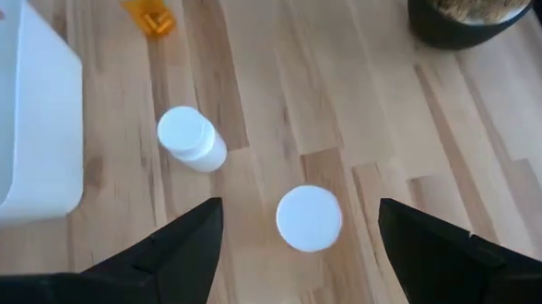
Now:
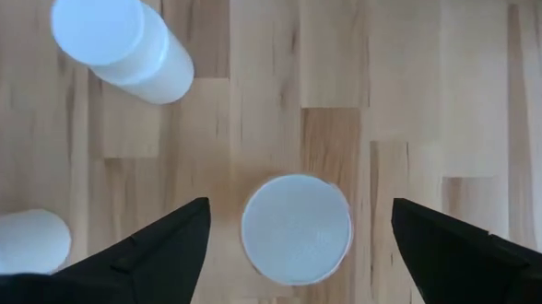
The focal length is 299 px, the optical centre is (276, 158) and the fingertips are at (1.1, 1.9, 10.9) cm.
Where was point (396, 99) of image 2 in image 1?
[360, 137]
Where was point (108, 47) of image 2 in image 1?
[188, 140]
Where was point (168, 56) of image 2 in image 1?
[215, 140]
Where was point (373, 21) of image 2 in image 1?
[332, 92]
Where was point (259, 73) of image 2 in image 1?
[267, 140]
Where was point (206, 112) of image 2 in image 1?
[239, 171]
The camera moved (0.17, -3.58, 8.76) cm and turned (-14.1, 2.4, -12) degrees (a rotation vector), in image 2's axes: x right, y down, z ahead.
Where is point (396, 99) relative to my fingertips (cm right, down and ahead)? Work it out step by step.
Same point in image 1: (360, 137)
Lens distortion: small
Without the rotation = (360, 137) rotated by (14.1, -2.4, 12) degrees = (360, 79)
Parallax in x = 360 - 396 = -36 px
Pixels from centre = 360 - 276 = 84 px
Depth = (focal length * move right - pixels from centre * move ahead) / parallax = (299 * 0.17 - 84 * 8.76) / (-36) = (50.83 - 735.84) / (-36) = -685.01 / (-36) = 19.0 cm
Right of the camera = (x - centre x) * depth / focal length = (396 - 276) * 19.0 / 299 = 7.6 cm
Down from the camera = (y - centre y) * depth / focal length = (99 - 158) * 19.0 / 299 = -3.7 cm
Offset = (right, down, depth) - fingertips = (7.6, -3.7, 19.0) - (1.1, 1.9, 10.9) = (6.5, -5.6, 8.1) cm
Is that point where the fingertips would close? no
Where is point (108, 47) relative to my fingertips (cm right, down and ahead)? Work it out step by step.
Same point in image 1: (188, 140)
Lens distortion: small
Without the rotation = (188, 140) rotated by (14.1, -2.4, 12) degrees = (183, 42)
Parallax in x = 183 - 108 = 75 px
Pixels from centre = 183 - 276 = -93 px
Depth = (focal length * move right - pixels from centre * move ahead) / parallax = (299 * 0.17 - (-93) * 8.76) / 75 = (50.83 - (-814.68)) / 75 = 865.51 / 75 = 11.5 cm
Right of the camera = (x - centre x) * depth / focal length = (108 - 276) * 11.5 / 299 = -6.5 cm
Down from the camera = (y - centre y) * depth / focal length = (47 - 158) * 11.5 / 299 = -4.3 cm
Offset = (right, down, depth) - fingertips = (-6.5, -4.3, 11.5) - (1.1, 1.9, 10.9) = (-7.6, -6.2, 0.6) cm
Is that point where the fingertips would close? no
